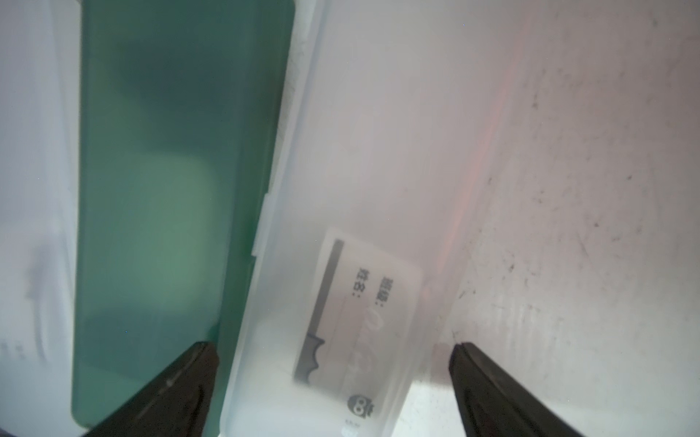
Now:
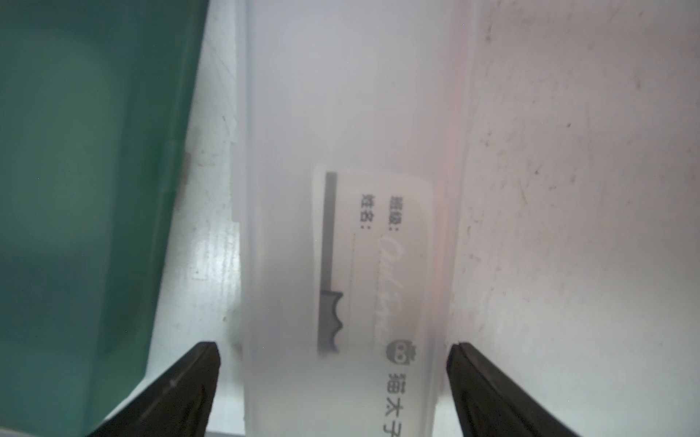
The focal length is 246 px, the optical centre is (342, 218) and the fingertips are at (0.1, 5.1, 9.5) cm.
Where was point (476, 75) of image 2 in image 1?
[521, 140]
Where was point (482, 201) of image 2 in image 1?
[538, 255]
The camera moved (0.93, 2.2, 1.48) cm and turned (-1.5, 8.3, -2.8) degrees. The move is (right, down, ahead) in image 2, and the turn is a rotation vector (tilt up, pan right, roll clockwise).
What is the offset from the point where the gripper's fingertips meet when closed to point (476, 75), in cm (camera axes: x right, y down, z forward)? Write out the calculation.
Match in image 1: (521, 140)
Lens distortion: small
Without the rotation = (521, 140) rotated by (1.5, -8.3, 2.8) degrees = (476, 147)
Shift in y = 147 - 75 = 72 px
Pixels from centre = 147 - 218 = -71 px
Depth = (focal length × move down - pixels from centre × move ahead) / shift = (246 × 2.2 - (-71) × 1.48) / 72 = (541.2 - (-105.08)) / 72 = 646.28 / 72 = 9.0 cm
Right of the camera ≈ 4.9 cm
Down from the camera ≈ -4.9 cm
Offset = (right, down, depth) - fingertips = (4.9, -4.9, 9.0) - (0.1, 5.1, 9.5) = (4.8, -10.0, -0.5) cm
Between the fingers? no
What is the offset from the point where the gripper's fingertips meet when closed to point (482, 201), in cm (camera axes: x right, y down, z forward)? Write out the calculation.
Match in image 1: (538, 255)
Lens distortion: small
Without the rotation = (538, 255) rotated by (1.5, -8.3, 2.8) degrees = (483, 253)
Shift in y = 253 - 201 = 52 px
Pixels from centre = 253 - 218 = 35 px
Depth = (focal length × move down - pixels from centre × move ahead) / shift = (246 × 2.2 - 35 × 1.48) / 52 = (541.2 - 51.8) / 52 = 489.4 / 52 = 9.4 cm
Right of the camera = (x - centre x) × depth / focal length = (482 - 342) × 9.4 / 246 = 5.3 cm
Down from the camera = (y - centre y) × depth / focal length = (201 - 218) × 9.4 / 246 = -0.6 cm
Offset = (right, down, depth) - fingertips = (5.3, -0.6, 9.4) - (0.1, 5.1, 9.5) = (5.2, -5.7, -0.1) cm
Between the fingers? no
